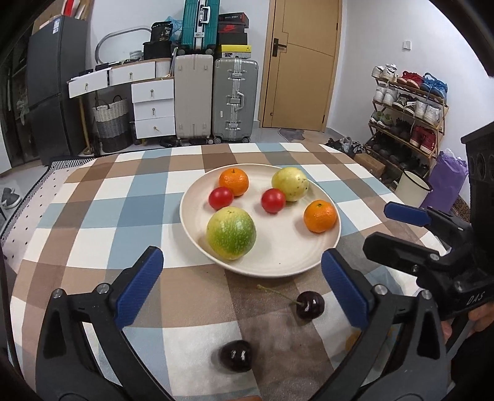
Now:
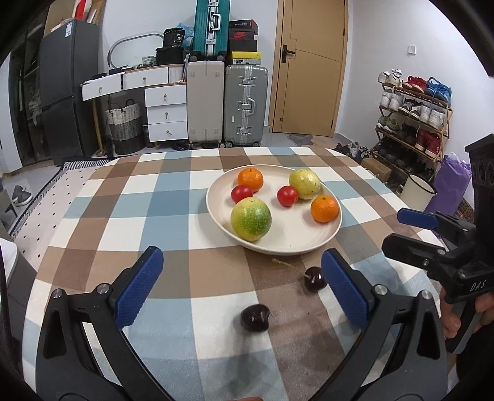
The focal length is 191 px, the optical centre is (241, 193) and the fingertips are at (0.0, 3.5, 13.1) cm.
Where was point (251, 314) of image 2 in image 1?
[231, 353]
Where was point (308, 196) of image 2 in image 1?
[294, 197]
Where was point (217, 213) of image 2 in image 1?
[193, 223]
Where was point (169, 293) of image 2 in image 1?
[140, 321]
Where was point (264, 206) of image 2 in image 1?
[245, 217]
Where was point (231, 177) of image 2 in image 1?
[211, 179]
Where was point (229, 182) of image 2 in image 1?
[209, 185]
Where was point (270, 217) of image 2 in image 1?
[253, 231]
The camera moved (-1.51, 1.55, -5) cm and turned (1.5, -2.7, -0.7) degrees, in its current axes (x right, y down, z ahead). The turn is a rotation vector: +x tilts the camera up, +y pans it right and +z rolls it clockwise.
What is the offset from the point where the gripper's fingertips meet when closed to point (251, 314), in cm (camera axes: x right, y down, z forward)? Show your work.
Match in image 1: (231, 353)
Lens distortion: too large to triangulate
Depth by eye ~ 16.1 cm
Right of the camera ~ 0.9 cm
Down from the camera ~ 12.0 cm
From the fingertips = (right, down, depth) - fingertips = (0.9, 12.0, 16.1) - (0.0, 3.5, 13.1) = (0.9, 8.5, 3.0) cm
Between the fingers? no
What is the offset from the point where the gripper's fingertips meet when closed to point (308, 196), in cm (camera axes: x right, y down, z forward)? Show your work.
Match in image 1: (294, 197)
Lens distortion: small
With the camera's turn undone = (294, 197) rotated by (-1.5, 2.7, 0.7) degrees = (304, 203)
Disparity in y = 203 - 196 = 7 px, too small to triangulate
Depth by eye ~ 33.5 cm
Right of the camera ~ 12.3 cm
Down from the camera ~ 0.5 cm
From the fingertips = (right, down, depth) - fingertips = (12.3, 0.5, 33.5) - (0.0, 3.5, 13.1) = (12.3, -3.0, 20.4) cm
Between the fingers? no
